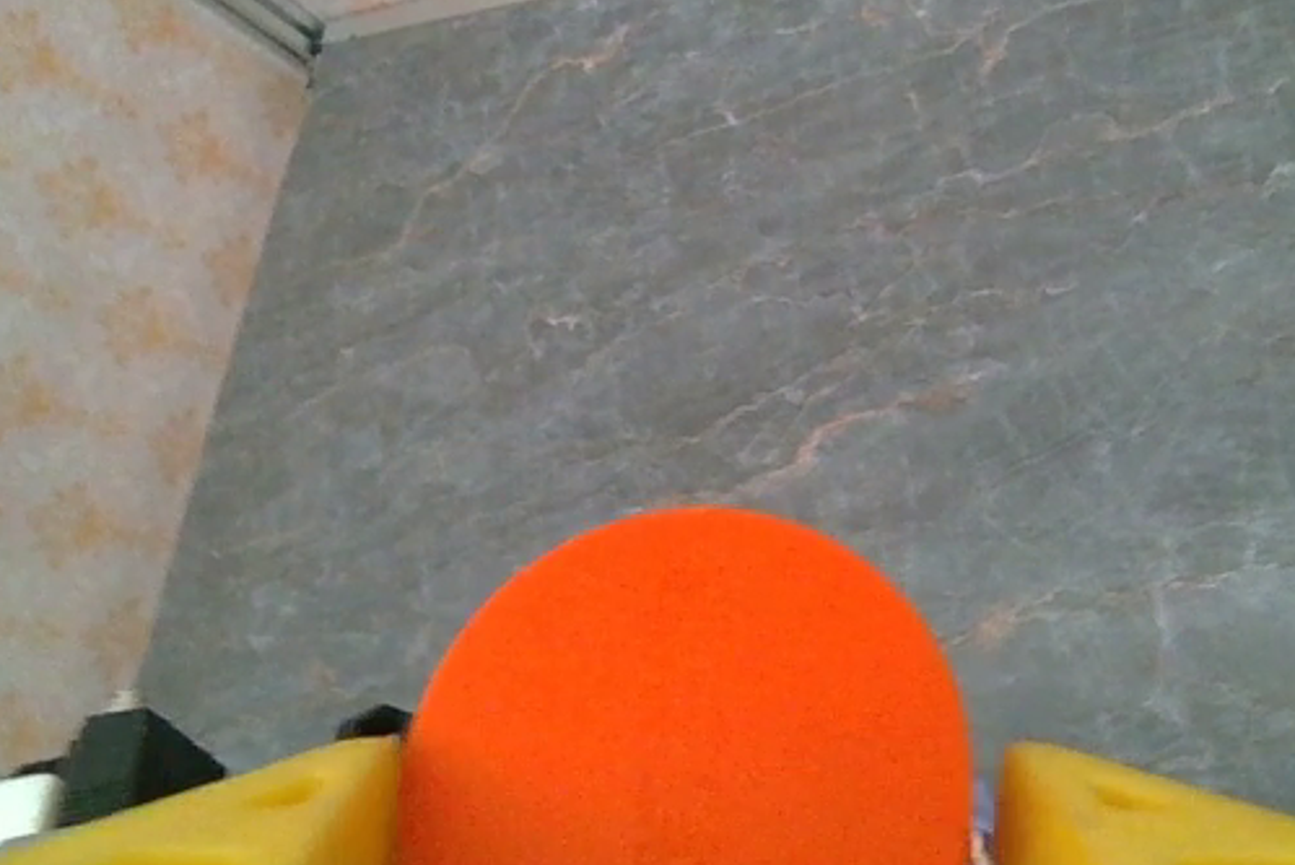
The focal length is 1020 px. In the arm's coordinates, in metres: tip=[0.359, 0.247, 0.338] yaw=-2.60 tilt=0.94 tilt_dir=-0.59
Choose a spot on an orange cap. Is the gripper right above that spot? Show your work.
Orange cap: pixel (683, 796)
Spot straight below the gripper: (707, 794)
Offset right in the picture ~ 0.004 m
Offset up in the picture ~ 0.000 m
Picture right, in the arm's axes = (cos(yaw), sin(yaw)) = (cos(-2.60), sin(-2.60)) = (-0.857, -0.516)
Picture up, in the arm's axes = (-sin(yaw), cos(yaw)) = (0.516, -0.857)
Move = offset right * picture right + offset up * picture up = 0.004 * (-0.857, -0.516) + 0.000 * (0.516, -0.857) = (-0.003, -0.002) m
Target = tip + move = (0.359, 0.247) + (-0.003, -0.002) = (0.356, 0.245) m
Distance to move = sqrt((-0.003)**2 + (-0.002)**2) = 0.004 m
Lined up (within 0.02 m)? 0.004 < 0.02, so yes
